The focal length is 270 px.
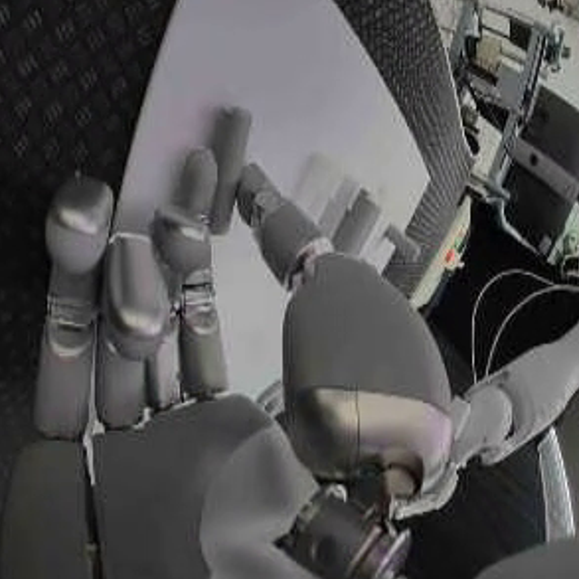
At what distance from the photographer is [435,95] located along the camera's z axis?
25.1cm

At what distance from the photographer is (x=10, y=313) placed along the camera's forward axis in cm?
8.1

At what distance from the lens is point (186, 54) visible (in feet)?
0.259

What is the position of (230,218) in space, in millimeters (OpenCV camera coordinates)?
(-30, -29, 131)

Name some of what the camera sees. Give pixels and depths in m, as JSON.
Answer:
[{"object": "board", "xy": [263, 18], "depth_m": 0.091}]

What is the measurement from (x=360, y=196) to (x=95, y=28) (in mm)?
177

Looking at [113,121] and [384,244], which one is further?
[384,244]

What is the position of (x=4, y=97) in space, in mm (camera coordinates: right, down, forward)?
(-95, -51, 43)

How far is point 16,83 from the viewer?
44 millimetres

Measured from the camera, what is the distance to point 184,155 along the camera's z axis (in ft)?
0.336

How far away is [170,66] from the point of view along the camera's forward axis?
7.7cm

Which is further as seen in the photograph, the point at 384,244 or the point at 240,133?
the point at 384,244

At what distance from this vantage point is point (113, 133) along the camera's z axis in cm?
8.0

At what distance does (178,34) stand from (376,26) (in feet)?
0.457

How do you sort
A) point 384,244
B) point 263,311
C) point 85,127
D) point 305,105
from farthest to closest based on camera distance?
point 384,244 > point 263,311 > point 305,105 > point 85,127

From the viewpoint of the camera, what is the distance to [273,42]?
3.95 inches

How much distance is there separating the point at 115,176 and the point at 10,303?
77mm

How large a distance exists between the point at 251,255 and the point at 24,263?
0.129 meters
